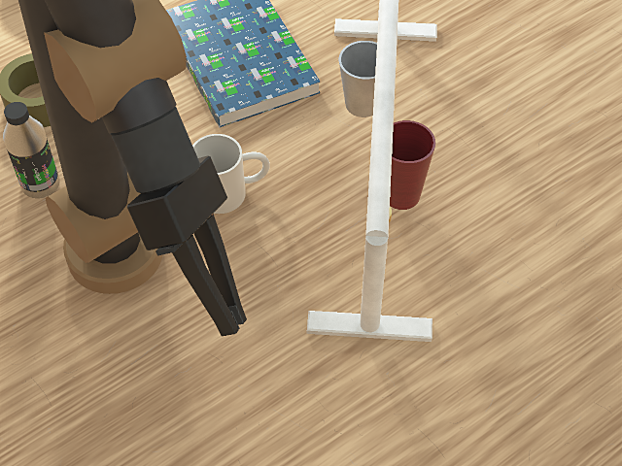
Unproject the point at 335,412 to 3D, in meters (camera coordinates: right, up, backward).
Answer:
(0.030, -0.221, -1.324)

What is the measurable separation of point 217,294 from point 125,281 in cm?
30.1

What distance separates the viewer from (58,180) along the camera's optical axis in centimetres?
152.5

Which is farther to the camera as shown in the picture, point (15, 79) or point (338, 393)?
point (15, 79)

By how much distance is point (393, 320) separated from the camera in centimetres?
138.4

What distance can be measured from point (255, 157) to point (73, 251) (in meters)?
0.273

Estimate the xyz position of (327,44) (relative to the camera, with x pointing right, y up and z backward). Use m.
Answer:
(0.025, 0.296, -1.686)

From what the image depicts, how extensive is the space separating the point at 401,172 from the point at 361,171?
171mm

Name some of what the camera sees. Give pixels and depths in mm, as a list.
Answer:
- bottle [29, 152]: 1435 mm
- book [242, 57]: 1635 mm

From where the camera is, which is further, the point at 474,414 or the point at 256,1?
the point at 256,1

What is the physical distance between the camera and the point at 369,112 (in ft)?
4.862

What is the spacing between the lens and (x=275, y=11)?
5.553 feet

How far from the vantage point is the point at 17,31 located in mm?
1705

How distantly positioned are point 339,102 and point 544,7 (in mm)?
390

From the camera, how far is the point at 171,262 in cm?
145.2

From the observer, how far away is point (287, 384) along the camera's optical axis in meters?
1.346

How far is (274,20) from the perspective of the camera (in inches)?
66.15

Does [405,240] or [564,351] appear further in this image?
[405,240]
